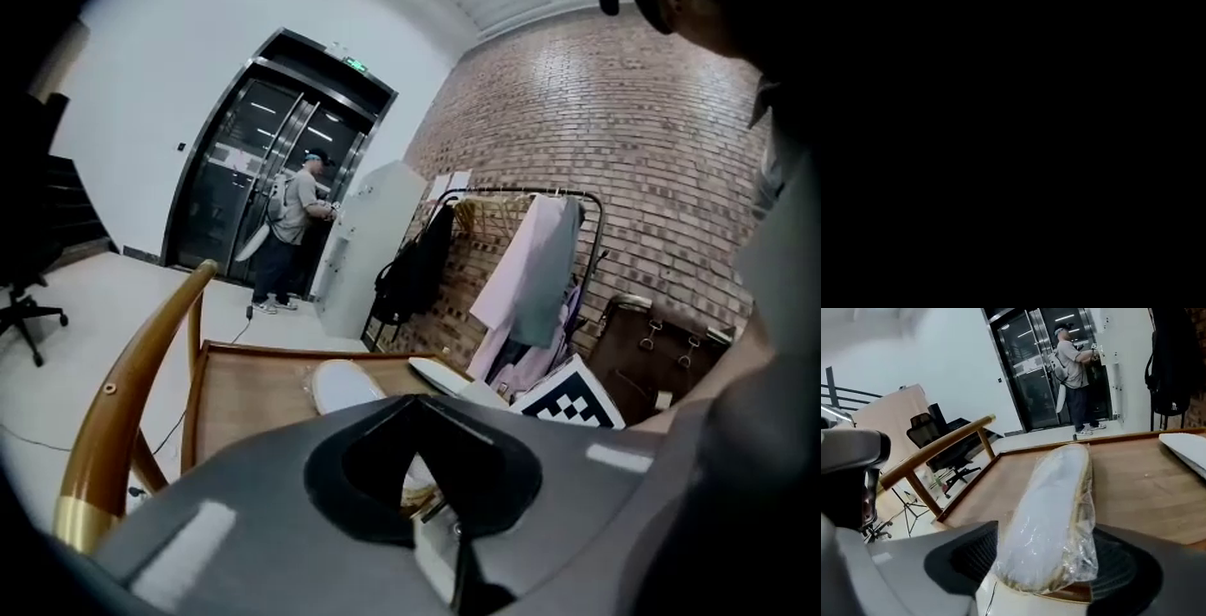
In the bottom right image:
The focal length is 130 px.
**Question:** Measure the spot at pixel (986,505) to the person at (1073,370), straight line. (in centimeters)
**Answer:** 188.0 centimetres.

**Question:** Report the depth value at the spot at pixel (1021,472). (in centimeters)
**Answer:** 31.0 centimetres.

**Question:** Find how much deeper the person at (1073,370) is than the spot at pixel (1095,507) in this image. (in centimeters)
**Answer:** 122.3 centimetres.

